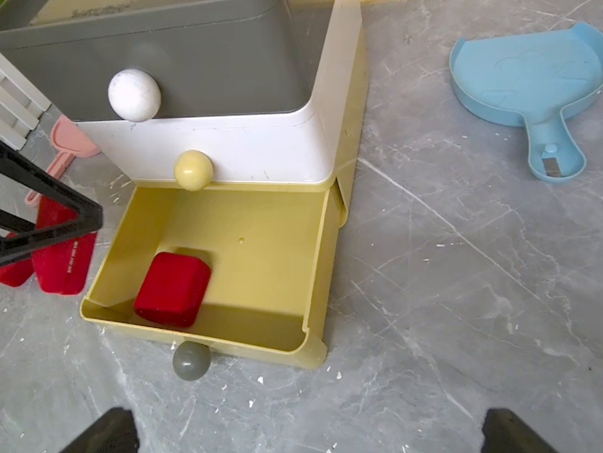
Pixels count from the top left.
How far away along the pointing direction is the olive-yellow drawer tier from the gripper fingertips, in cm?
25 cm
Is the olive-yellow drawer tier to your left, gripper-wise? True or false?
True
